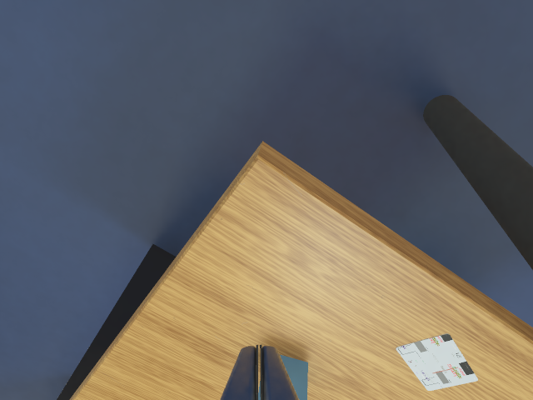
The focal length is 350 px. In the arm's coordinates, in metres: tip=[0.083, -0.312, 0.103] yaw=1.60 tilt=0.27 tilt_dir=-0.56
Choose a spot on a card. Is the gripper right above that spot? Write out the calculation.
Card: at (437, 362)
Spot straight below the gripper: (286, 176)
Offset right in the picture ≈ 0.164 m
Offset up in the picture ≈ -0.207 m
Picture right, in the arm's axes = (cos(yaw), sin(yaw)) = (cos(1.60), sin(1.60)) = (-0.029, 1.000)
Picture up, in the arm's axes = (-sin(yaw), cos(yaw)) = (-1.000, -0.029)
Move = offset right · picture right + offset up · picture up = 0.164 · (-0.029, 1.000) + (-0.207) · (-1.000, -0.029) = (0.202, 0.170) m
New position = tip + move = (0.083, -0.312) + (0.202, 0.170) = (0.285, -0.142) m
Length of the move = √(0.202² + 0.170²) = 0.264 m
Lined up (within 0.02 m)? 0.264 ≥ 0.02, so no
